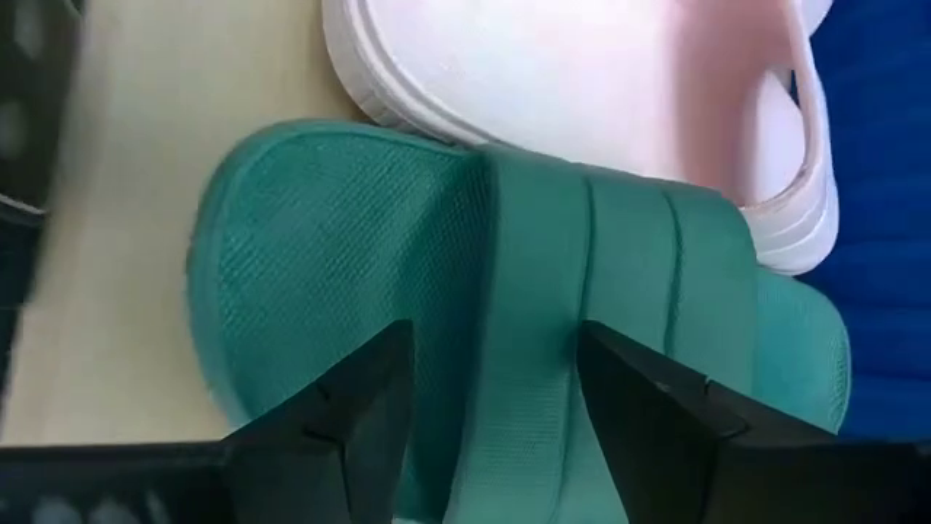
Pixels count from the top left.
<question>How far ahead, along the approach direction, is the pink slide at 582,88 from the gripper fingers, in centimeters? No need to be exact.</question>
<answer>7 cm.</answer>
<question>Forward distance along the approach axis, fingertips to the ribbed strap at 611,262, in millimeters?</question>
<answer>Looks like 6 mm.</answer>
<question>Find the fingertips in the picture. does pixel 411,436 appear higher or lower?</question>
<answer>Pixel 411,436 is lower in the picture.</answer>
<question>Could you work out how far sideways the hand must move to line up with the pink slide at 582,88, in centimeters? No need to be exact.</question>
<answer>About 3 cm to the right.</answer>
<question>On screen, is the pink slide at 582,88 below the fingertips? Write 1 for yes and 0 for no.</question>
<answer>0.</answer>
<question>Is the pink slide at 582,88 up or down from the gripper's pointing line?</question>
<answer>Go up.</answer>
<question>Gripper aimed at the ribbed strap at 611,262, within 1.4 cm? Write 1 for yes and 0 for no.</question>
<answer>0</answer>
